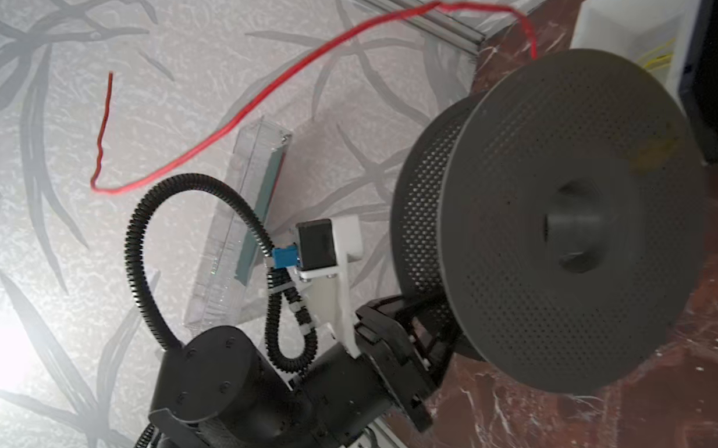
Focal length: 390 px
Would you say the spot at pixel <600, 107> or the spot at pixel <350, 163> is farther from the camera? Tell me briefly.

My answer is the spot at pixel <350, 163>.

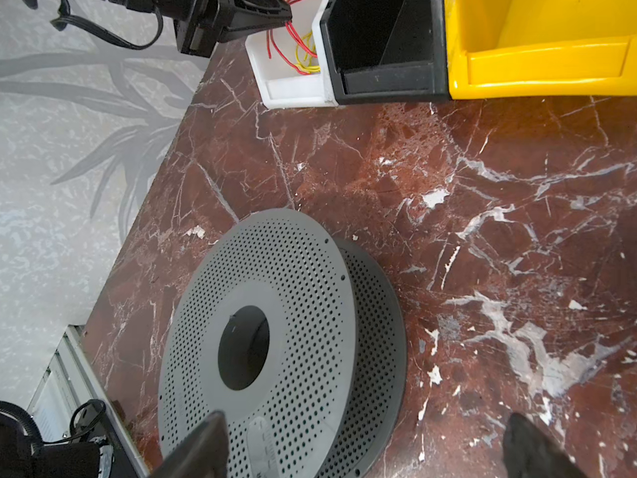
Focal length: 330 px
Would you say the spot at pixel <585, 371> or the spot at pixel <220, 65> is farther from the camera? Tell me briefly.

My answer is the spot at pixel <220, 65>.

